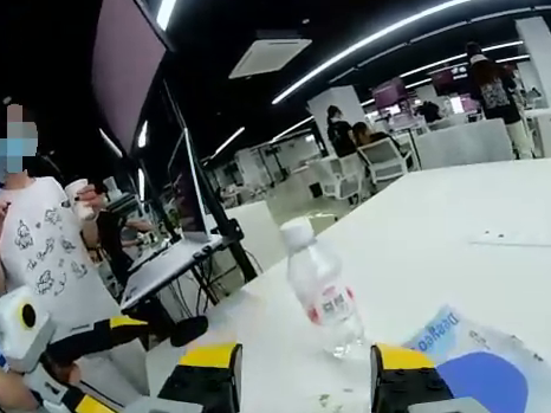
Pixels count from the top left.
Input: What's the distance between the white strip seen at <377, 37> and the bottle seen at <313, 268>? Roughly is fine.
Output: Approximately 4.5 metres.
